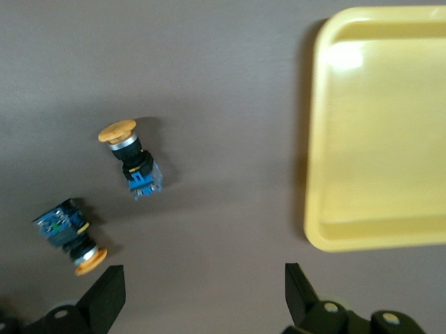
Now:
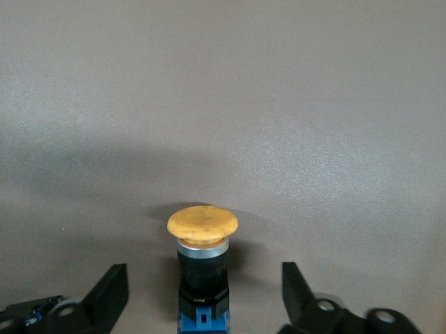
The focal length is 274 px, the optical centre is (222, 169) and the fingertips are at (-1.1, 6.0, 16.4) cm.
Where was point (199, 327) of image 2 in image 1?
[137, 183]
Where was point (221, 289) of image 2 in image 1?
[142, 161]
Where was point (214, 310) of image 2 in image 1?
[141, 172]
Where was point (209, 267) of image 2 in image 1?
[129, 151]
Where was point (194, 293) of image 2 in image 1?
[128, 167]
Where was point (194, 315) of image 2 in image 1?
[132, 178]
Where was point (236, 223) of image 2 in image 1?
[132, 123]
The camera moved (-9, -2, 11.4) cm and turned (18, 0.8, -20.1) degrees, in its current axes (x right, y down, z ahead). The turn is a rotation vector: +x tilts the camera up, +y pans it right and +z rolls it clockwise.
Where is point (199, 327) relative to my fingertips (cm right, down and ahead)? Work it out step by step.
In image 1: (137, 183)
Lens distortion: small
Without the rotation = (137, 183) rotated by (-18, -0.8, 20.1) degrees = (113, 238)
Parallax in y = 238 - 327 = -89 px
Pixels from centre = 238 - 169 = 69 px
Depth = (focal length * move down - pixels from centre * move ahead) / parallax = (274 * (-2) - 69 * 11.4) / (-89) = (-548 - 786.6) / (-89) = -1334.6 / (-89) = 15.0 cm
Right of the camera = (x - centre x) * depth / focal length = (199 - 222) * 15.0 / 274 = -1.3 cm
Down from the camera = (y - centre y) * depth / focal length = (327 - 169) * 15.0 / 274 = 8.6 cm
Offset = (right, down, depth) - fingertips = (-1.3, 8.6, 15.0) - (-1.1, 6.0, 16.4) = (-0.2, 2.6, -1.4) cm
Would the fingertips close on that exact spot? no
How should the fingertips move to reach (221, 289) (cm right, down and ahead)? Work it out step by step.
In image 1: (142, 161)
Lens distortion: small
Without the rotation = (142, 161) rotated by (-18, -0.8, 20.1) degrees = (128, 218)
Parallax in x = 128 - 221 = -93 px
Pixels from centre = 128 - 222 = -94 px
Depth = (focal length * move right - pixels from centre * move ahead) / parallax = (274 * (-9) - (-94) * 11.4) / (-93) = (-2466 - (-1071.6)) / (-93) = -1394.4 / (-93) = 15.0 cm
Right of the camera = (x - centre x) * depth / focal length = (221 - 222) * 15.0 / 274 = -0.1 cm
Down from the camera = (y - centre y) * depth / focal length = (289 - 169) * 15.0 / 274 = 6.6 cm
Offset = (right, down, depth) - fingertips = (-0.1, 6.6, 15.0) - (-1.1, 6.0, 16.4) = (1.0, 0.6, -1.4) cm
Would the fingertips close on that exact spot? yes
